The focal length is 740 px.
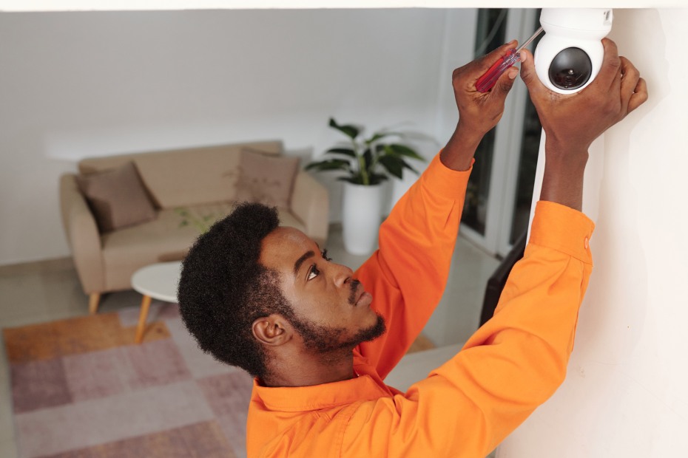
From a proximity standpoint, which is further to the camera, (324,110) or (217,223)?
(324,110)

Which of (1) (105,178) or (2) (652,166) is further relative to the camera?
(1) (105,178)

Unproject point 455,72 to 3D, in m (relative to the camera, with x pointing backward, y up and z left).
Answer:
(-1.08, 0.23, -0.16)

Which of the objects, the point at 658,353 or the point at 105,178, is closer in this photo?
the point at 658,353

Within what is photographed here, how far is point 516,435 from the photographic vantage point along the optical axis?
4.18ft

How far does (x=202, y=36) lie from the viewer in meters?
4.97

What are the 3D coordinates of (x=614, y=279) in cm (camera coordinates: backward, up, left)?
(-101, -7, -37)

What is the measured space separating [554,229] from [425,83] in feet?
16.0

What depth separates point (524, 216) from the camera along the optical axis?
16.8 feet

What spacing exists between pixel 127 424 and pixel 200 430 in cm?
35

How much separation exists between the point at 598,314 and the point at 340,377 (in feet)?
1.68

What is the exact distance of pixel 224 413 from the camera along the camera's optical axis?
3.51 m

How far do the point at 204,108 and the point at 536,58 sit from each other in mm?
4498

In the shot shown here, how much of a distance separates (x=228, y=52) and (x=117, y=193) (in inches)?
49.7

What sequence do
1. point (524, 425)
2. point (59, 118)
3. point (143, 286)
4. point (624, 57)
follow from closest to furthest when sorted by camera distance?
point (624, 57), point (524, 425), point (143, 286), point (59, 118)

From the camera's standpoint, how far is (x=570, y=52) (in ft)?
2.70

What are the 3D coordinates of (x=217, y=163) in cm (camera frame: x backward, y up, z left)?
(-509, 45, 88)

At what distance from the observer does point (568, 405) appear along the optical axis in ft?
3.75

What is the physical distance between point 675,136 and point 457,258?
4475 millimetres

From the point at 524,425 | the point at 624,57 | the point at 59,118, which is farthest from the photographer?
the point at 59,118

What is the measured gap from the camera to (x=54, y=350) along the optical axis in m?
4.02

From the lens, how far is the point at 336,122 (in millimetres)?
5504

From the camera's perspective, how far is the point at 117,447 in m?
3.28
